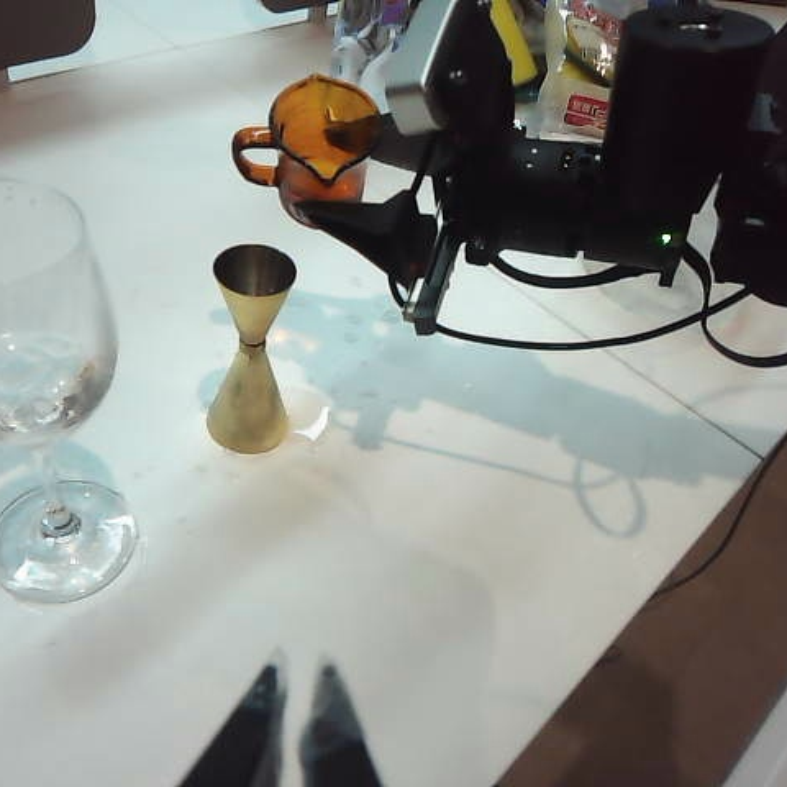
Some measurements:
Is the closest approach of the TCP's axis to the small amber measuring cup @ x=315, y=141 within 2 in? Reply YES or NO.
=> YES
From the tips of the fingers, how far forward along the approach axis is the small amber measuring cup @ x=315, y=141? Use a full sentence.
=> The along-axis distance from the fingertips to the small amber measuring cup @ x=315, y=141 works out to 34.3 cm.
